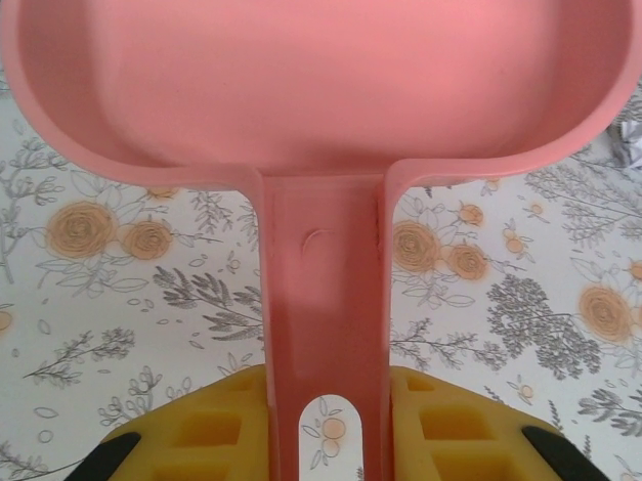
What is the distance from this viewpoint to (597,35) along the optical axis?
0.090 m

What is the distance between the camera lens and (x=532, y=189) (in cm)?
31.9

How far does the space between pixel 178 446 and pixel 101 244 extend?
0.209 m

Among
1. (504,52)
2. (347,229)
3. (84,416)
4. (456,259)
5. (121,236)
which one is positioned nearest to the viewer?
(347,229)

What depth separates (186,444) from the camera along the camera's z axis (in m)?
0.073

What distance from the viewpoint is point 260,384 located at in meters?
0.081

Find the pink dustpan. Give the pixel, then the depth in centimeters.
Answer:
(319,86), 11.2 centimeters

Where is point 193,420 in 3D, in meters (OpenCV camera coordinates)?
(-0.023, 0.032, 0.071)

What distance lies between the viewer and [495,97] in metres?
0.109

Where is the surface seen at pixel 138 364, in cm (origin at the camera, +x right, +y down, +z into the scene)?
(-10.2, 6.9, 22.2)

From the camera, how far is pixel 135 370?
0.220 meters

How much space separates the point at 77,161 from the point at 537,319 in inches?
11.18

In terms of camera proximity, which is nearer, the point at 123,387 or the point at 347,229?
the point at 347,229

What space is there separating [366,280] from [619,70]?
67mm

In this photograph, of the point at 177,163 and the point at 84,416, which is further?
the point at 84,416

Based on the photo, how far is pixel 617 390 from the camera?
0.259 m

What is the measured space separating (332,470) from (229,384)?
0.541 feet

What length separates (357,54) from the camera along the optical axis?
111 millimetres
